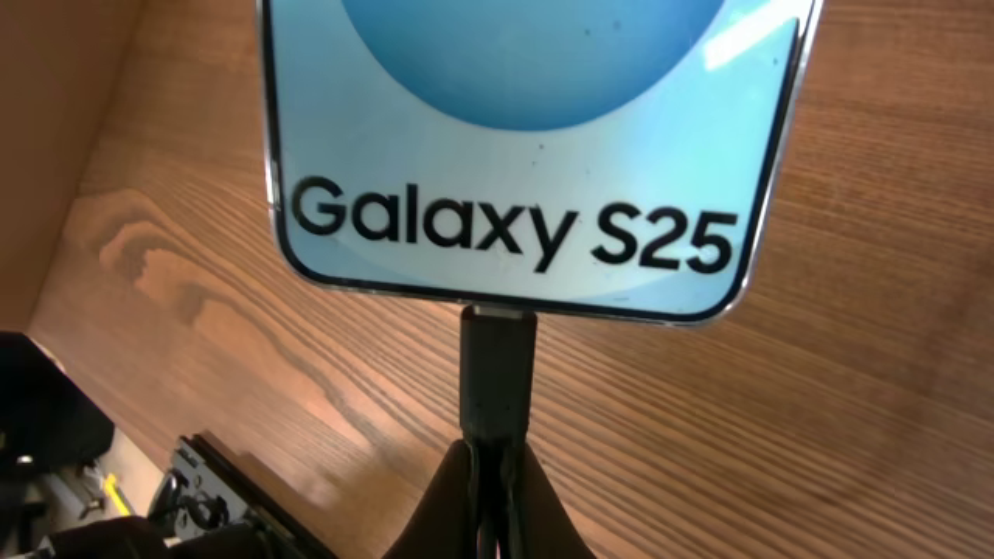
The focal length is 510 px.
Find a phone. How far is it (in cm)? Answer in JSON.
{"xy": [525, 145], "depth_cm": 6.1}
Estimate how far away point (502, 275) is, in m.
0.067
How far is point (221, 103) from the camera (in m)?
0.545
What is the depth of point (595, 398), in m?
0.314
